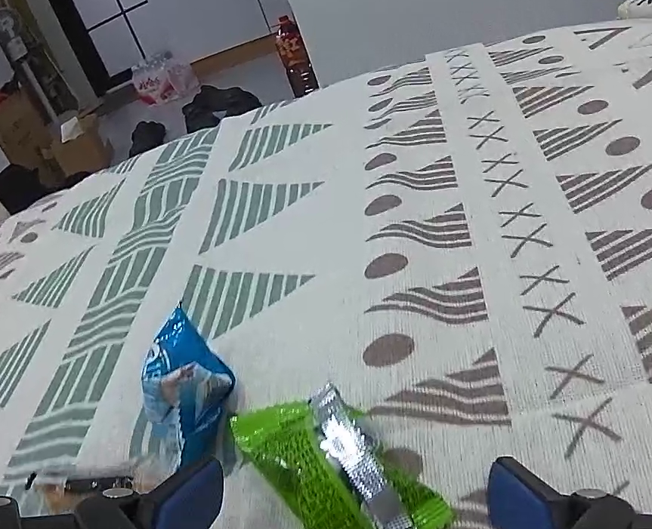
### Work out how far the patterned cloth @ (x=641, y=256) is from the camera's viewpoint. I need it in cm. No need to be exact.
19cm

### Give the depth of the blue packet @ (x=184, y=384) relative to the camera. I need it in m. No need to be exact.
0.19m

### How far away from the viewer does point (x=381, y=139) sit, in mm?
327mm

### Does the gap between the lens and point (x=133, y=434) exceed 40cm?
No

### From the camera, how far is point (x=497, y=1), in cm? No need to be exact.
122cm

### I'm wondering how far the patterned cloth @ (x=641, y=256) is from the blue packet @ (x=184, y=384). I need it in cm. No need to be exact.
17cm

